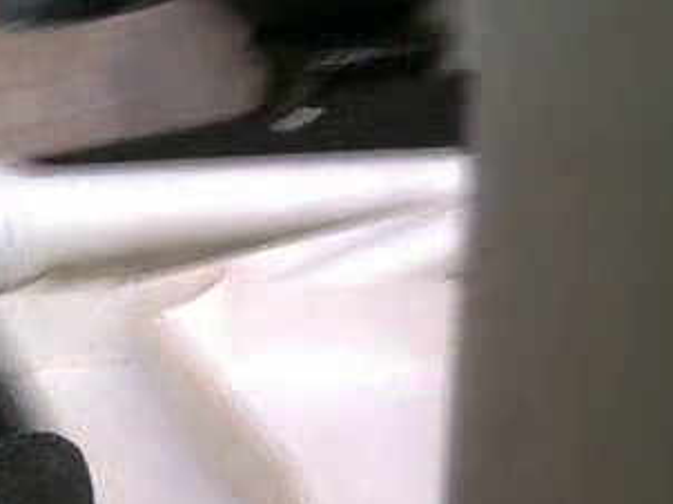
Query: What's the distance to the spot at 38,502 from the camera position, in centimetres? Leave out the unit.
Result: 8.2
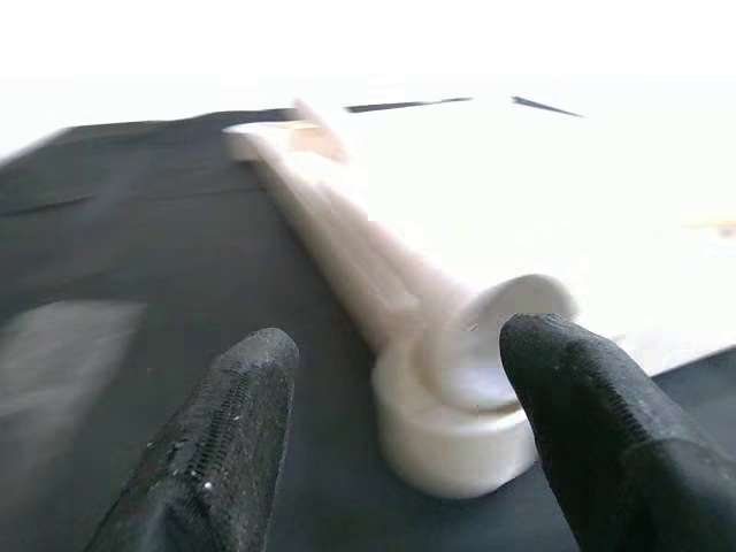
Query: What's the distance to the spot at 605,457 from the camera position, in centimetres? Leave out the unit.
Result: 6.4
